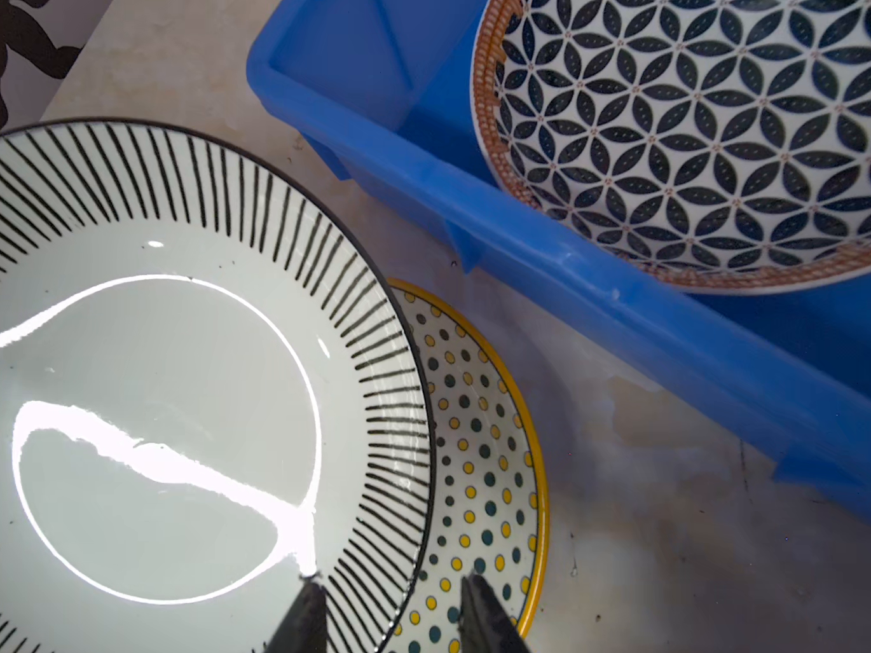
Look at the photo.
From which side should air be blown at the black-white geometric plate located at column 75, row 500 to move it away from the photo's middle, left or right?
right
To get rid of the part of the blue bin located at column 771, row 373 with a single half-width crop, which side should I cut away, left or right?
right
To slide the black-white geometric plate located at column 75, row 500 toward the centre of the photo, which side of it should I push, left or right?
left
